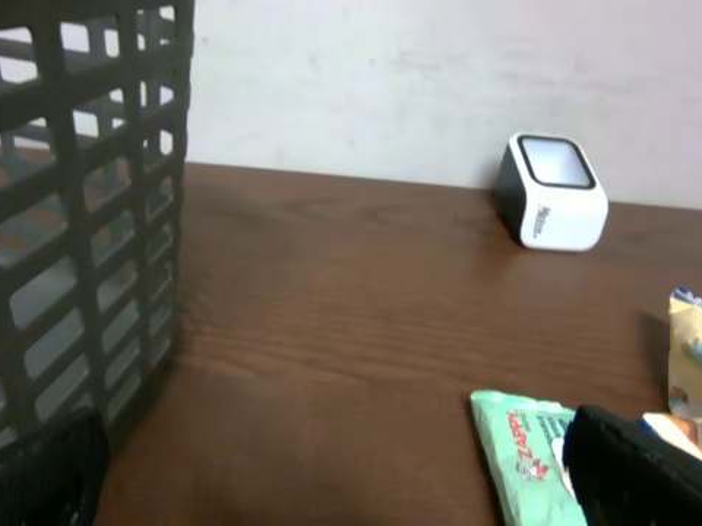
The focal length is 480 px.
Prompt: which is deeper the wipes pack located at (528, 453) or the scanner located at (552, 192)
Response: the scanner

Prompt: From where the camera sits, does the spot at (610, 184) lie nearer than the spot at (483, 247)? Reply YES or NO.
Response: NO

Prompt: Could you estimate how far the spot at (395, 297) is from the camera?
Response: ~15.9in

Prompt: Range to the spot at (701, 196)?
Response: ~25.3in

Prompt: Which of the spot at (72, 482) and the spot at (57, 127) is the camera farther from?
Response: the spot at (57, 127)

